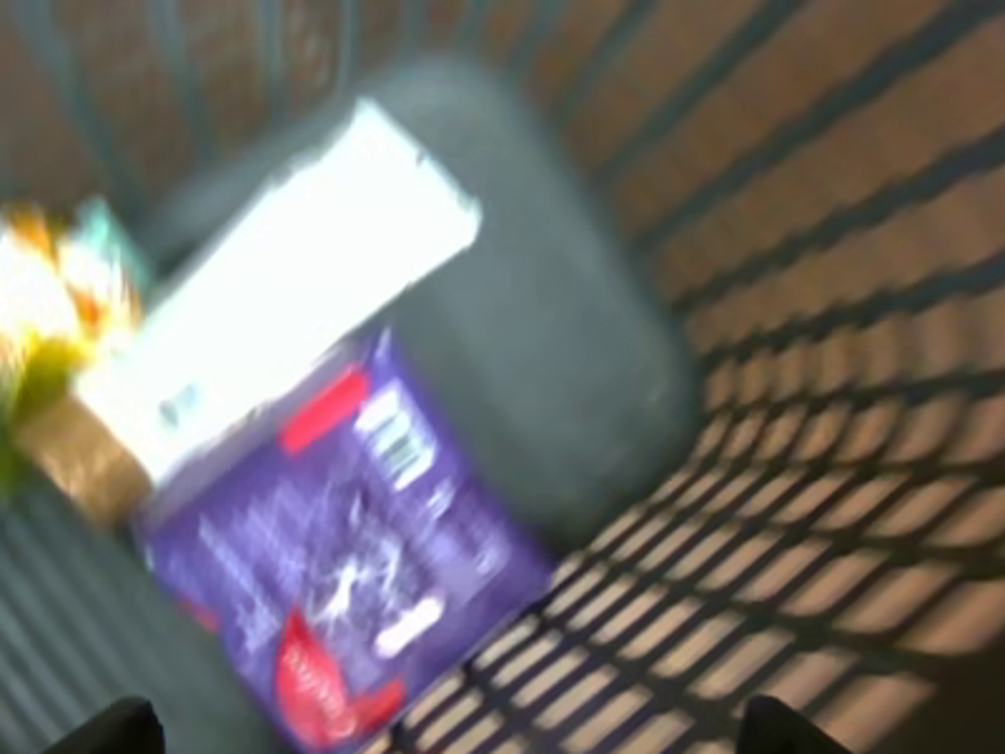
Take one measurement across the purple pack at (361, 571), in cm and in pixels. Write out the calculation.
True size ≈ 11.8 cm
Opposite edges: (261, 443), (441, 674)
Size in the image = √((441 − 261)² + (674 − 443)²) = 293 px
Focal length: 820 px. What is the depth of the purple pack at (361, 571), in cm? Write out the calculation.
Distance = focal length × true size ÷ size in the image = 820 × 11.8 ÷ 293 = 33.0 cm
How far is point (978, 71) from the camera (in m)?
0.203
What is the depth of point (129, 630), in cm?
35.3
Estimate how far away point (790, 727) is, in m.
0.082
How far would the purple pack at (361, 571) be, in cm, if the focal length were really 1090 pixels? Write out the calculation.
Distance = focal length × true size ÷ size in the image = 1090 × 11.8 ÷ 293 = 43.9 cm
